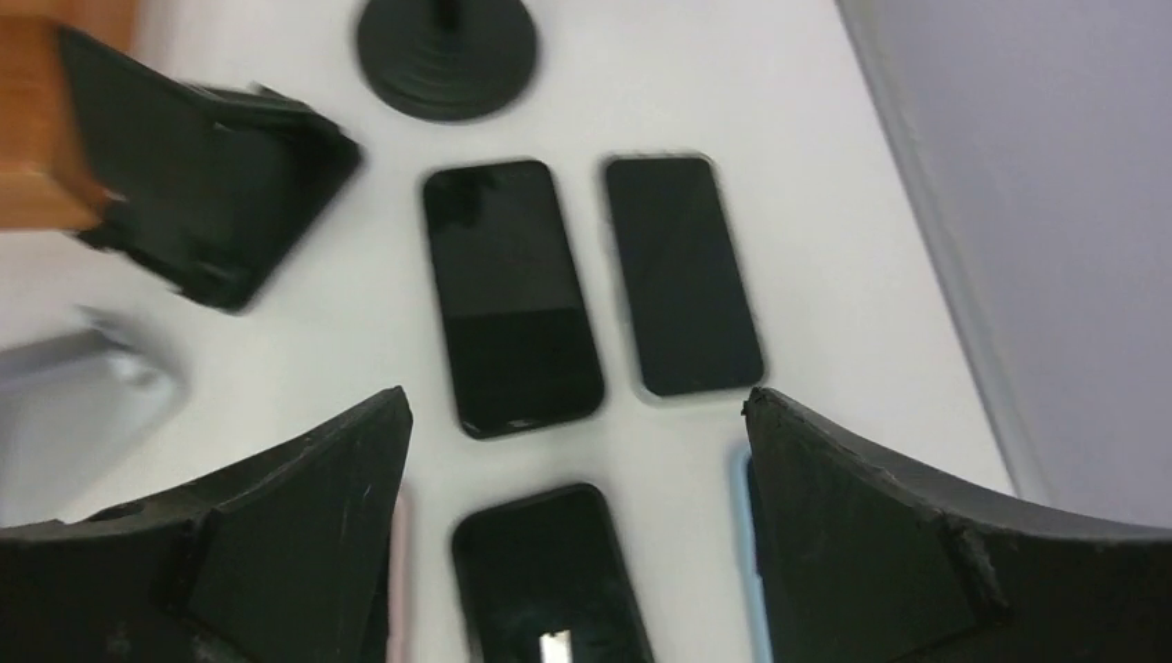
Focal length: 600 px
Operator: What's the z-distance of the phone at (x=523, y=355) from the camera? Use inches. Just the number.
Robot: 11.7
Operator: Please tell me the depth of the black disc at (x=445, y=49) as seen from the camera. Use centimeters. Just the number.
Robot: 34.7
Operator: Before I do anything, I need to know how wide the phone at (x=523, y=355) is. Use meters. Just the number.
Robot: 0.072
